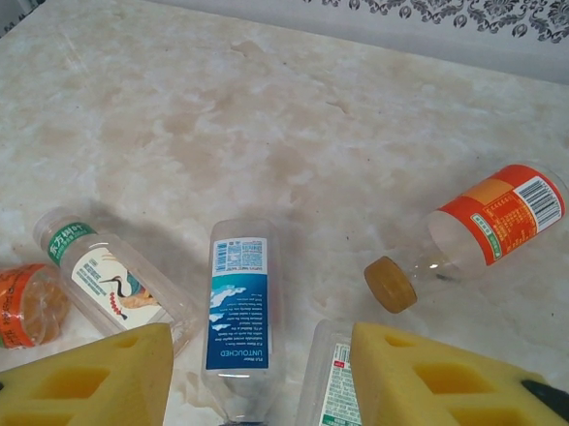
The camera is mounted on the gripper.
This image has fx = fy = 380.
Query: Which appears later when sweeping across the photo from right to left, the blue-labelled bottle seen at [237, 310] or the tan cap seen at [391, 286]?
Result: the blue-labelled bottle
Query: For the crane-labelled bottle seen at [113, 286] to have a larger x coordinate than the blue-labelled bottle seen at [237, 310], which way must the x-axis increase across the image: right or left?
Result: left
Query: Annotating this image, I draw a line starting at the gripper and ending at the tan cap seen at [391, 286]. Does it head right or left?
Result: right
